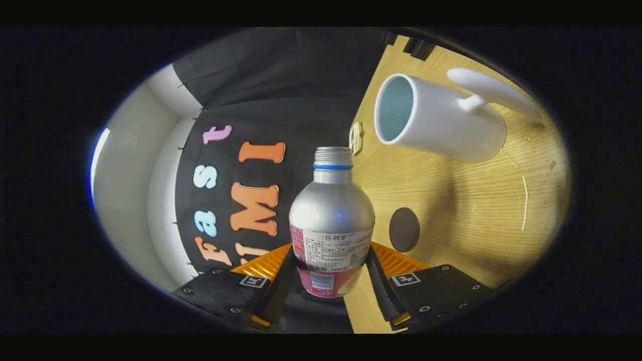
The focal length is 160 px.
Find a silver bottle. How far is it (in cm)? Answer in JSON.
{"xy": [331, 220], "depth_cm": 9.8}
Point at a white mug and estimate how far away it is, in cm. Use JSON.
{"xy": [441, 123], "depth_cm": 7.9}
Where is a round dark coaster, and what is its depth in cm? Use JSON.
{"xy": [404, 229], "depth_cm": 24.0}
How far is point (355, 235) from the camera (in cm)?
10.1
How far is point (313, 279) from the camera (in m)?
0.114
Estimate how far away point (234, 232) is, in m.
0.877
